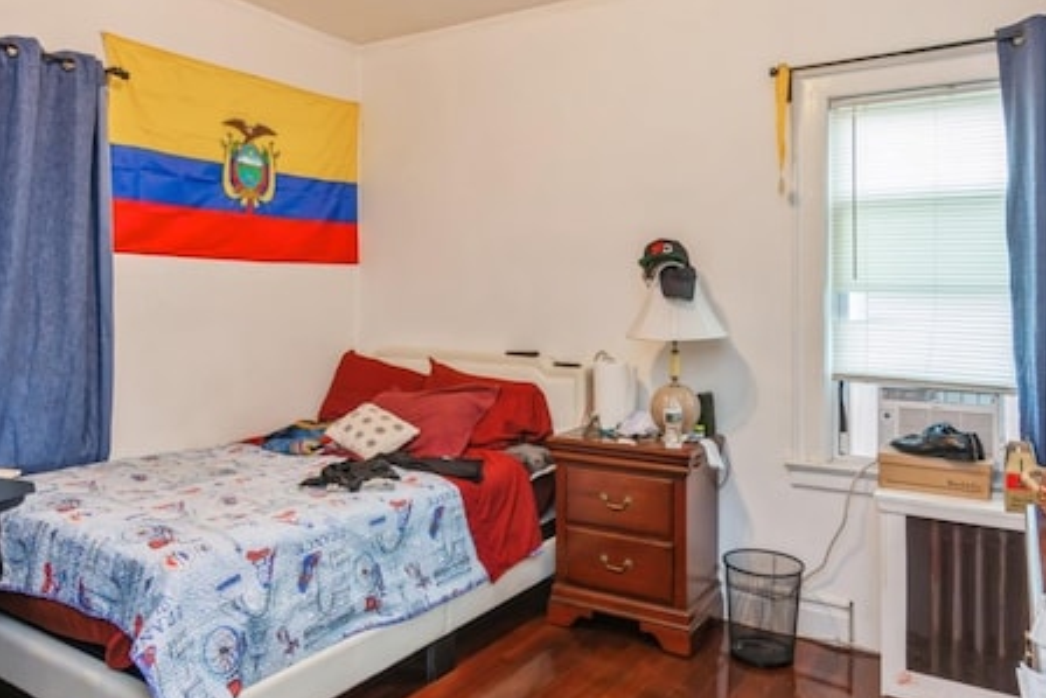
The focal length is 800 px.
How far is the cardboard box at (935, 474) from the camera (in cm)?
256.8
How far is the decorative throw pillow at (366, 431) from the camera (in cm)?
318.6
